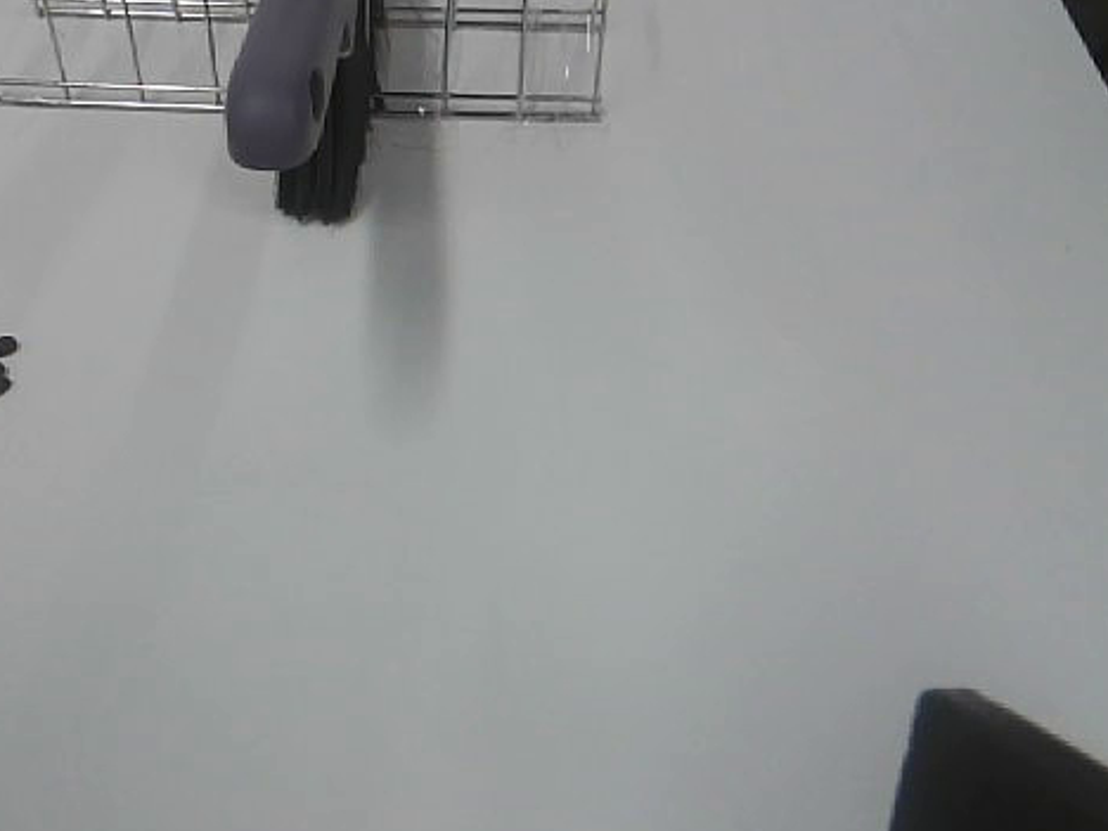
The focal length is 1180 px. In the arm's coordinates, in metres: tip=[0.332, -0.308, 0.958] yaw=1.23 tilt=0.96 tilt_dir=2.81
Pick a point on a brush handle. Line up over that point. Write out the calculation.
Brush handle: at (308, 8)
Where the gripper would land: below the picture
Offset right in the picture ~ -0.032 m
Offset up in the picture ~ 0.292 m
Picture right, in the arm's axes = (cos(yaw), sin(yaw)) = (cos(1.23), sin(1.23)) = (0.334, 0.942)
Picture up, in the arm's axes = (-sin(yaw), cos(yaw)) = (-0.942, 0.334)
Move = offset right * picture right + offset up * picture up = -0.032 * (0.334, 0.942) + 0.292 * (-0.942, 0.334) = (-0.286, 0.067) m
Goal = tip + move = (0.332, -0.308) + (-0.286, 0.067) = (0.046, -0.241) m
Distance to move = sqrt((-0.286)**2 + 0.067**2) = 0.294 m
Lined up already (within 0.02 m)? 0.294 >= 0.02, so no
